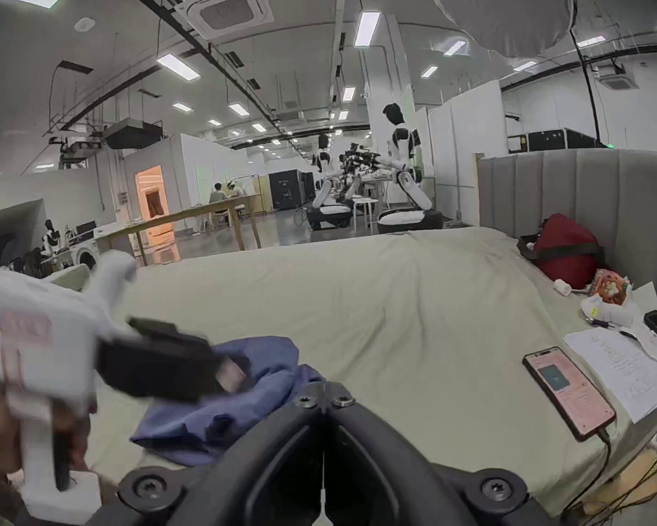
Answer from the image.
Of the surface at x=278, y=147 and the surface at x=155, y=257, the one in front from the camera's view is the surface at x=155, y=257.
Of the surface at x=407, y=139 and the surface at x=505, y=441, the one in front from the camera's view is the surface at x=505, y=441.
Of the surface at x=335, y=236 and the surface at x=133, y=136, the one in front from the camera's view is the surface at x=335, y=236.
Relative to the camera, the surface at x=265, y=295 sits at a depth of 2.1 feet.
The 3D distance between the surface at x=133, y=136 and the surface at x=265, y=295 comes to 24.8 feet.
